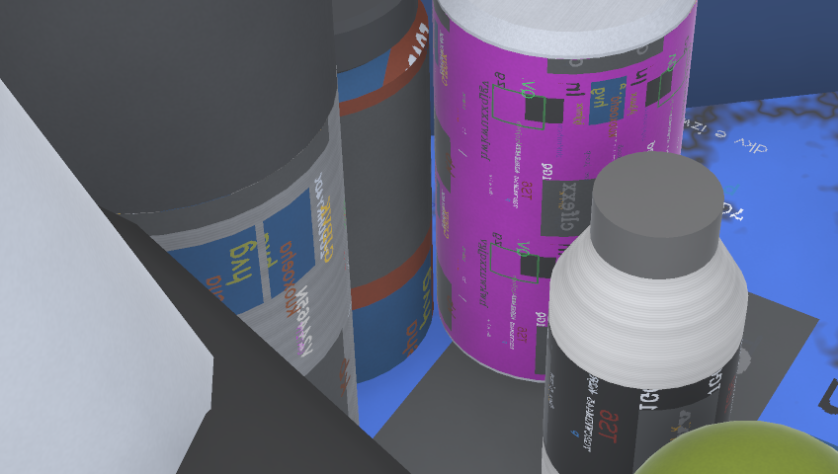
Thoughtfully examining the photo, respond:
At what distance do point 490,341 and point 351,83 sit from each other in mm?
99

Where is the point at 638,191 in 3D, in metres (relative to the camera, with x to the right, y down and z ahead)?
(0.051, -0.011, 0.397)

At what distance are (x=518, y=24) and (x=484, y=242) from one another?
7.0 cm

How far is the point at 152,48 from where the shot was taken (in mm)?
296

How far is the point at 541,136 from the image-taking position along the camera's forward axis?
42.3 cm

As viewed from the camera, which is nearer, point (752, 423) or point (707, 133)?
point (752, 423)

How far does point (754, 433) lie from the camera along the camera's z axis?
39.1cm

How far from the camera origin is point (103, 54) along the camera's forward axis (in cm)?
29.5

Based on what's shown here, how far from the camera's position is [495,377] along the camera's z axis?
1.610 ft

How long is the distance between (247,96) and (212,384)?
0.071 meters

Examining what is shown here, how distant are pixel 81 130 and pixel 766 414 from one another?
0.794 ft

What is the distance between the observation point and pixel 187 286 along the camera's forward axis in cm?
29.0

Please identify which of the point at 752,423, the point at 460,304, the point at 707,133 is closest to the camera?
the point at 752,423

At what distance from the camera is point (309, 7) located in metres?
0.317

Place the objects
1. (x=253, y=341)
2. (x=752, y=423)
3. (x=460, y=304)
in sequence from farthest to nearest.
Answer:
(x=460, y=304) > (x=752, y=423) > (x=253, y=341)

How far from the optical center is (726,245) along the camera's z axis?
52.9 centimetres

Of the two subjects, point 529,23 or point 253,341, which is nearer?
point 253,341

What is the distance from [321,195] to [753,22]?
254 mm

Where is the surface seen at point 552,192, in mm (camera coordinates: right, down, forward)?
(34, -11, 435)

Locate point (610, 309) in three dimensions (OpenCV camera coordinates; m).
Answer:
(0.044, 0.017, 0.400)

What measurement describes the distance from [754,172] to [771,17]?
0.051m

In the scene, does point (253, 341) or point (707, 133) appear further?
point (707, 133)

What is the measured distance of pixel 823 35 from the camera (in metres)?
0.566
